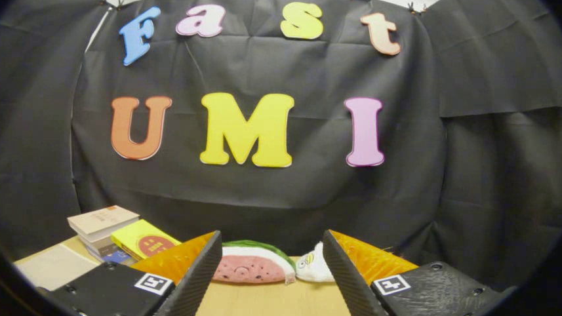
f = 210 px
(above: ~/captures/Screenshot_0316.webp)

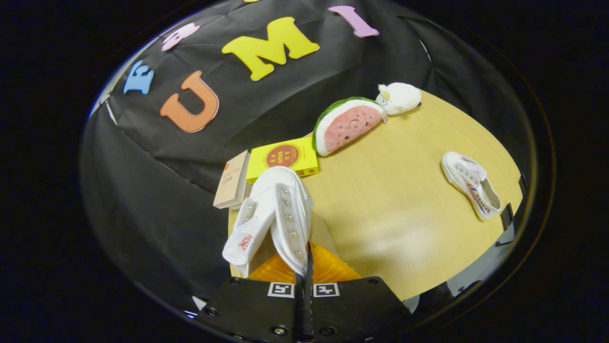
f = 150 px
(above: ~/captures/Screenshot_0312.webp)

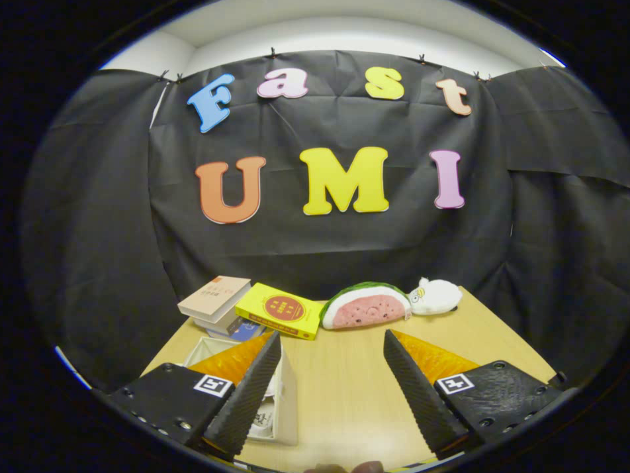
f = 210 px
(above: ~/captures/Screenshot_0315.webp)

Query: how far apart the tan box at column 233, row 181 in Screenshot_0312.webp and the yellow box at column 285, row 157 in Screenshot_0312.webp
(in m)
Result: 0.242 metres
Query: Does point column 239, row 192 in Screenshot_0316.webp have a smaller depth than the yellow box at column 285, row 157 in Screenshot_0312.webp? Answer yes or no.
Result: No
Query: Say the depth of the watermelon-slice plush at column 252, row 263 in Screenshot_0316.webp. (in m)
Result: 0.493 metres
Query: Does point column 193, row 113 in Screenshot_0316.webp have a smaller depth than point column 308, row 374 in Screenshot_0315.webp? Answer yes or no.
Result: No
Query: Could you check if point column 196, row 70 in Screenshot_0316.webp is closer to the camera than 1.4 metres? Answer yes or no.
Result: Yes
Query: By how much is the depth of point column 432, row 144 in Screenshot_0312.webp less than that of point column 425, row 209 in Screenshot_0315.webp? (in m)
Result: 0.455 metres
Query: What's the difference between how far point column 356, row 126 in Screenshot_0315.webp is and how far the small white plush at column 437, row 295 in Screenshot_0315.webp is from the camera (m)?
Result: 0.163 metres
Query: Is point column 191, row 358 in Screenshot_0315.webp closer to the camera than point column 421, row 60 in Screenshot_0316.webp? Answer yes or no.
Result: Yes
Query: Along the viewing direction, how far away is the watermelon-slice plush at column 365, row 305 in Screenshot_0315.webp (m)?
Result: 0.597 metres
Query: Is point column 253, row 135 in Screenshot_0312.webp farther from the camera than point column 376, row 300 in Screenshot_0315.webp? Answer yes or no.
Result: Yes
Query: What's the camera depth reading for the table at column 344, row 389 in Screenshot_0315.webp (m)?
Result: 0.360 metres
